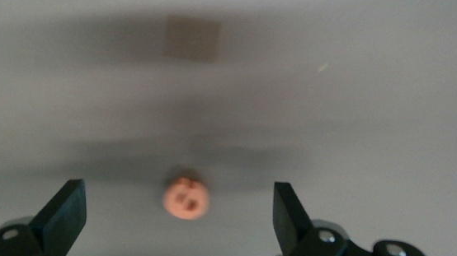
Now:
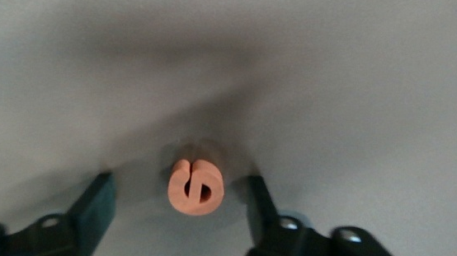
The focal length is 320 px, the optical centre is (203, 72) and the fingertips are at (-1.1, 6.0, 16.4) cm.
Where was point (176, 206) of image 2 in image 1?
[169, 207]
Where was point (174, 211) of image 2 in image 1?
[164, 209]
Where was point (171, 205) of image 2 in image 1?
[163, 205]
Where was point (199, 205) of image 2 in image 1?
[185, 211]
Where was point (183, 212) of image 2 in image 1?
[173, 214]
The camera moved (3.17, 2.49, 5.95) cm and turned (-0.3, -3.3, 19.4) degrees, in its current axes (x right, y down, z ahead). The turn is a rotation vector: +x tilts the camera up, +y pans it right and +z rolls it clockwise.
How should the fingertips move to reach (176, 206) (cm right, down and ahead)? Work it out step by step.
Same point in image 1: (169, 207)
Lens distortion: small
With the camera's turn undone = (169, 207) rotated by (0.3, 3.3, -19.4) degrees = (234, 206)
Parallax in x = 234 − 176 = 58 px
Pixels from centre = 234 − 203 = 31 px
Depth = (focal length × move right − pixels from centre × move ahead) ÷ parallax = (320 × 3.17 − 31 × 5.95) ÷ 58 = (1014.4 − 184.45) ÷ 58 = 829.95 ÷ 58 = 14.3 cm
Right of the camera = (x − centre x) × depth ÷ focal length = (176 − 203) × 14.3 ÷ 320 = -1.2 cm
Down from the camera = (y − centre y) × depth ÷ focal length = (206 − 72) × 14.3 ÷ 320 = 6.0 cm
Offset = (right, down, depth) − fingertips = (-1.2, 6.0, 14.3) − (-1.1, 6.0, 16.4) = (-0.1, 0.0, -2.1) cm
Between the fingers? yes
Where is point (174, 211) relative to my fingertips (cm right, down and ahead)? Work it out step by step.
Same point in image 1: (164, 209)
Lens distortion: small
With the camera's turn undone = (164, 209) rotated by (0.3, 3.3, -19.4) degrees = (229, 209)
Parallax in x = 229 − 174 = 55 px
Pixels from centre = 229 − 203 = 26 px
Depth = (focal length × move right − pixels from centre × move ahead) ÷ parallax = (320 × 3.17 − 26 × 5.95) ÷ 55 = (1014.4 − 154.7) ÷ 55 = 859.7 ÷ 55 = 15.6 cm
Right of the camera = (x − centre x) × depth ÷ focal length = (174 − 203) × 15.6 ÷ 320 = -1.4 cm
Down from the camera = (y − centre y) × depth ÷ focal length = (211 − 72) × 15.6 ÷ 320 = 6.8 cm
Offset = (right, down, depth) − fingertips = (-1.4, 6.8, 15.6) − (-1.1, 6.0, 16.4) = (-0.3, 0.8, -0.8) cm
Between the fingers? yes
